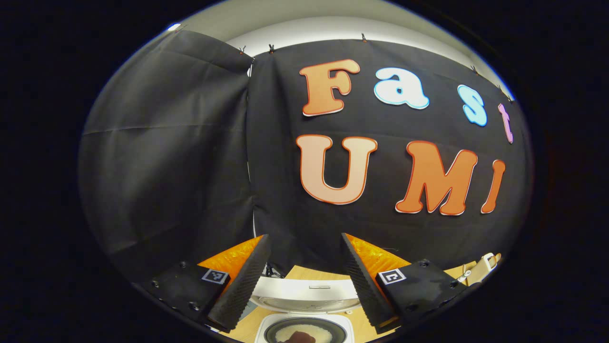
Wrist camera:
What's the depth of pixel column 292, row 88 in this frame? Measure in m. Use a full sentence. Pixel column 292, row 88 appears at a camera distance of 0.666 meters.
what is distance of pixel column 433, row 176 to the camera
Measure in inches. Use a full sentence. Relative to the camera, pixel column 433, row 176 sits at a depth of 16.5 inches.
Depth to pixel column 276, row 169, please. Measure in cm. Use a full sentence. The estimated depth of pixel column 276, row 169 from the camera is 76.8 centimeters.
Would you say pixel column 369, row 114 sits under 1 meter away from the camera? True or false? True
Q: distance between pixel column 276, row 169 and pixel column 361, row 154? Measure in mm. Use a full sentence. The actual distance between pixel column 276, row 169 and pixel column 361, row 154 is close to 428 millimeters.
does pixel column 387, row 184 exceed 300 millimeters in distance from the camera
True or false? True
